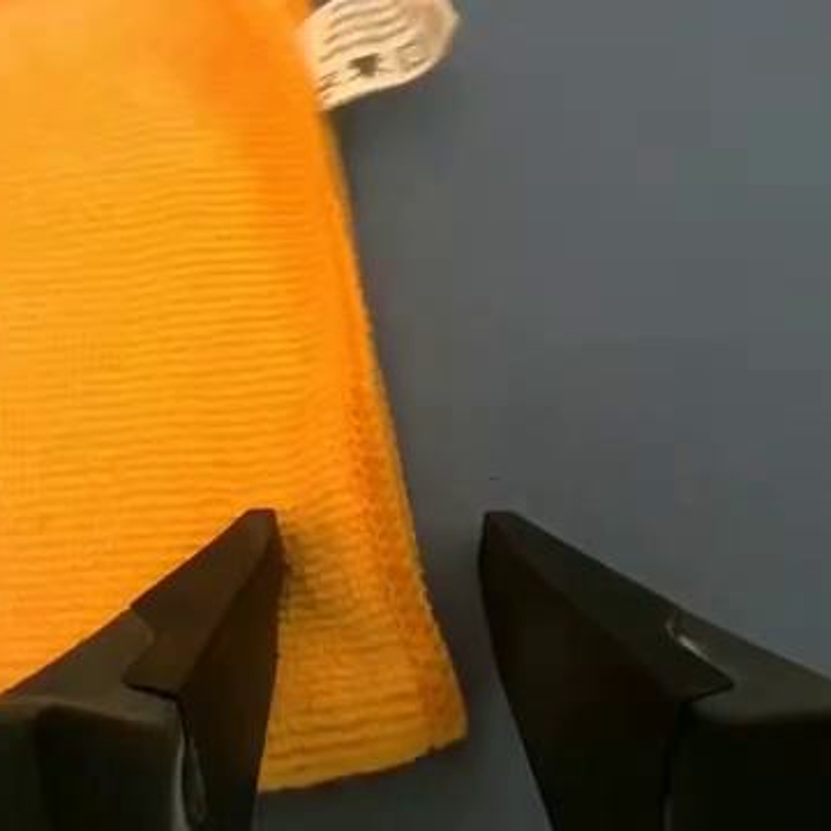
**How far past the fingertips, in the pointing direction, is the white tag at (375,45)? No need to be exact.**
Roughly 5 cm ahead of the tips.

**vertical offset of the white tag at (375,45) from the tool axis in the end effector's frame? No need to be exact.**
Move 7 cm up.

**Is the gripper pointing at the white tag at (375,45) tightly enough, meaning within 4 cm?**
No

